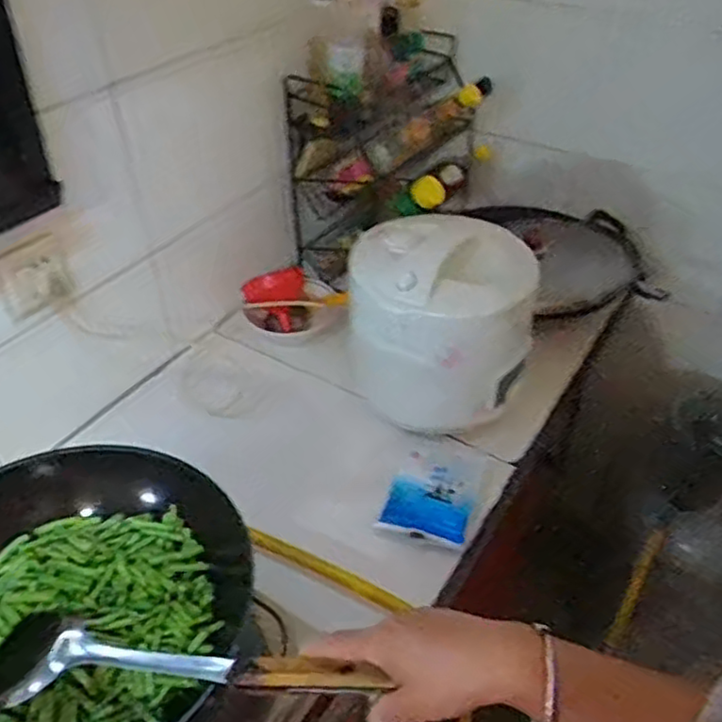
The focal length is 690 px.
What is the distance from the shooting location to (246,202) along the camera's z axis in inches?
49.58

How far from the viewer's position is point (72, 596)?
63.7cm

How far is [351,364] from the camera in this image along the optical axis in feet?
3.600

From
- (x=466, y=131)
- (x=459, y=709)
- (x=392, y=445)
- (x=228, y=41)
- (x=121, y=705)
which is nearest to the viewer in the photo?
(x=459, y=709)

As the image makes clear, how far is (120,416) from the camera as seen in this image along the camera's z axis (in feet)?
3.368

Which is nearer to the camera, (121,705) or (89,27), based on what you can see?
(121,705)

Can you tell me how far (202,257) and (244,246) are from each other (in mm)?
228

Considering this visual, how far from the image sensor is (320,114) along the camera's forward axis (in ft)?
3.689

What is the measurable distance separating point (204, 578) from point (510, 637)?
314 millimetres

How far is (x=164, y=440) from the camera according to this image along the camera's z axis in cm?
101.4

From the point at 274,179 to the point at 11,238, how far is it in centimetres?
50.1

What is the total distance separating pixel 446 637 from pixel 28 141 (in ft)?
2.167

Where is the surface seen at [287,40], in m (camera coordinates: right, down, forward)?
(-0.113, -0.499, 1.074)

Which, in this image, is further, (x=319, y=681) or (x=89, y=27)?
(x=89, y=27)

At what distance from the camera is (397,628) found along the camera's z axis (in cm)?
47.9

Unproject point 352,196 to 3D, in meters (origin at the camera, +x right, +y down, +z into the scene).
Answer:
(-0.014, -0.286, 1.202)

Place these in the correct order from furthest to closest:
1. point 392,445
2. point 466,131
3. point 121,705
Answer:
point 466,131 → point 392,445 → point 121,705

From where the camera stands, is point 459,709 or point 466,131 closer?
point 459,709

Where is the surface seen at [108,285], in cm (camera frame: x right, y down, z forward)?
(-37.6, -11.3, 103.0)

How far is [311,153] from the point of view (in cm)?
117.9

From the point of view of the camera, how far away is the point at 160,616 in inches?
24.51

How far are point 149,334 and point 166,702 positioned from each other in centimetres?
62.6

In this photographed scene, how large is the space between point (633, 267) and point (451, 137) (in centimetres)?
42.8
